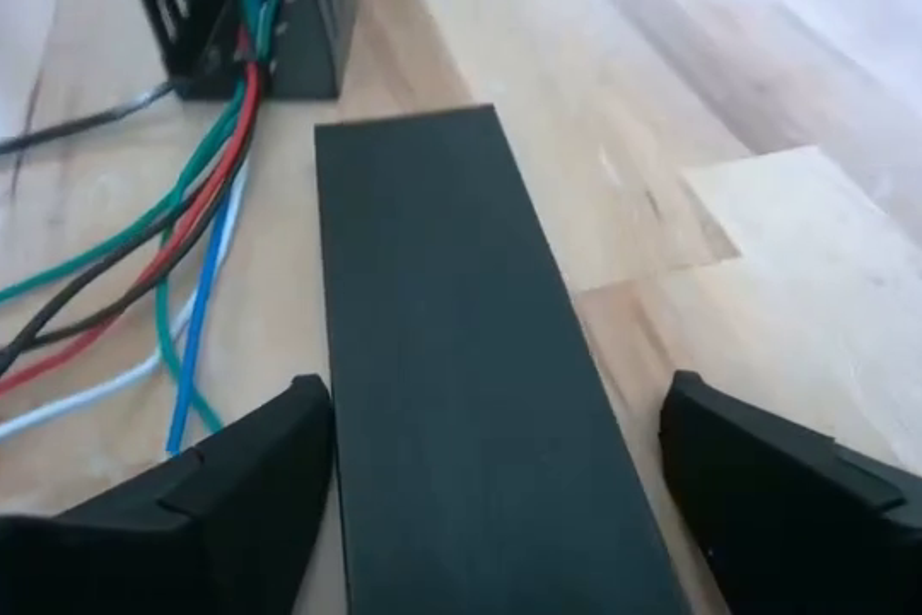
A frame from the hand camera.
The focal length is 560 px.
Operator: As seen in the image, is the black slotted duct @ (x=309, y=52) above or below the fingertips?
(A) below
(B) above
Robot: B
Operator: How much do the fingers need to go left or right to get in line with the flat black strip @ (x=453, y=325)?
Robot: left by 1.0 cm
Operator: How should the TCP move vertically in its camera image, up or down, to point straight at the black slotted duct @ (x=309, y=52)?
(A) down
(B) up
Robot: B
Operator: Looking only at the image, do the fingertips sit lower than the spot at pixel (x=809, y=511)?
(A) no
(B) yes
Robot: A
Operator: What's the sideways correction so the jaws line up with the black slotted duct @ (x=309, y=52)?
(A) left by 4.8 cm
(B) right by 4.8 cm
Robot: A
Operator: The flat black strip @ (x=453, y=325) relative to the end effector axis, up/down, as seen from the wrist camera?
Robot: up by 1.7 cm
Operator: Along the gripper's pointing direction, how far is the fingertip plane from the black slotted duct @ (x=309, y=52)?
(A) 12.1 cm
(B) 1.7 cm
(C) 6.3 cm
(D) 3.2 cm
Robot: C
